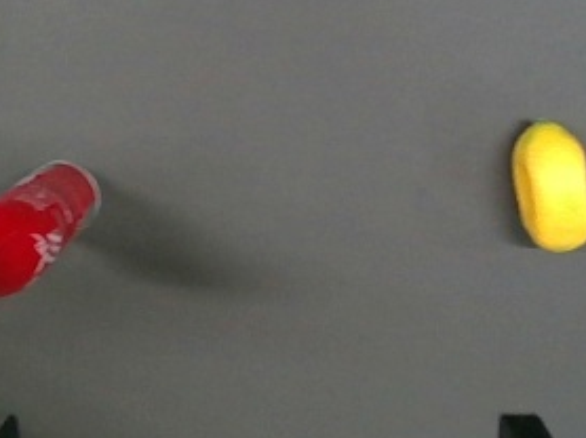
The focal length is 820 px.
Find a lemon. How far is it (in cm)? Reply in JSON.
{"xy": [551, 171], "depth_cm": 50.0}
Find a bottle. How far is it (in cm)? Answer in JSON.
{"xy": [17, 234], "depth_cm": 44.5}
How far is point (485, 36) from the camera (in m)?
0.529
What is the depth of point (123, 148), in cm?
55.4
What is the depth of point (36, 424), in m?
0.607
